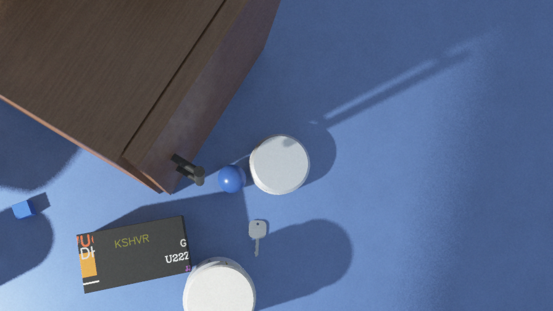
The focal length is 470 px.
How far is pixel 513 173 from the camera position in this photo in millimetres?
752

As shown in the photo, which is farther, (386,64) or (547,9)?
(547,9)

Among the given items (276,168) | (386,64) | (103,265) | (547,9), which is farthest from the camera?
(547,9)

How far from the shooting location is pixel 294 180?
2.167ft

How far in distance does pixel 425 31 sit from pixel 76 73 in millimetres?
594

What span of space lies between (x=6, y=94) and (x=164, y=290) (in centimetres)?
39.7

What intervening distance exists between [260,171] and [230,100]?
11.6cm

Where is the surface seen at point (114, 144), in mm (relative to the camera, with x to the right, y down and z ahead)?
(-112, -8, 328)

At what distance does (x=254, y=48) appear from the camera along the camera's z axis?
1.945 ft

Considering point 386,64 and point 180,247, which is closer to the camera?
point 180,247

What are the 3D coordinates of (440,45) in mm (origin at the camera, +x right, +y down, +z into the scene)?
(265, -178, 765)

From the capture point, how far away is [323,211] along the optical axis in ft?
2.284

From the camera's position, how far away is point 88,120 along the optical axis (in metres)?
0.328

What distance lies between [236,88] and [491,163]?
0.420 meters

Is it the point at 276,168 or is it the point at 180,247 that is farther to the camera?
the point at 276,168

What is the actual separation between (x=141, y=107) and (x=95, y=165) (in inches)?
14.19

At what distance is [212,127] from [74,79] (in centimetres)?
34.2

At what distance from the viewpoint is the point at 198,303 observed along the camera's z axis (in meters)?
0.553

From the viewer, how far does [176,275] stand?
652 mm

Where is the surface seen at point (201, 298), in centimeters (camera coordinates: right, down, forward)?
(-8.8, 16.7, 55.4)

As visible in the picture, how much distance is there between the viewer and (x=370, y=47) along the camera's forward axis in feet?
2.446

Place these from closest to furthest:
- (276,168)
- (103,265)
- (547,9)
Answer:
(103,265)
(276,168)
(547,9)

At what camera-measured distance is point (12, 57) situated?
1.070 feet
